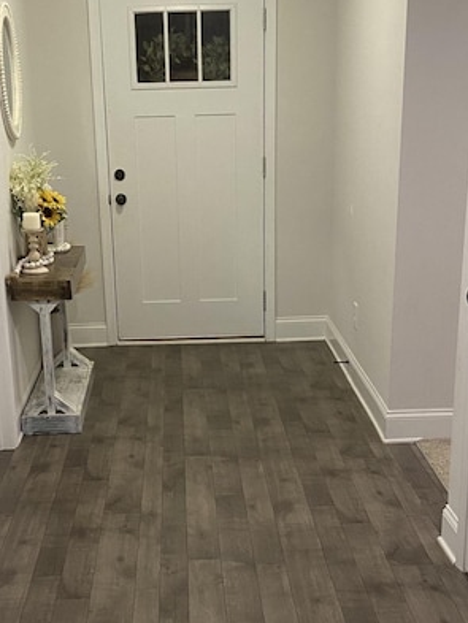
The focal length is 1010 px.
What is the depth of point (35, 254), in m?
4.82
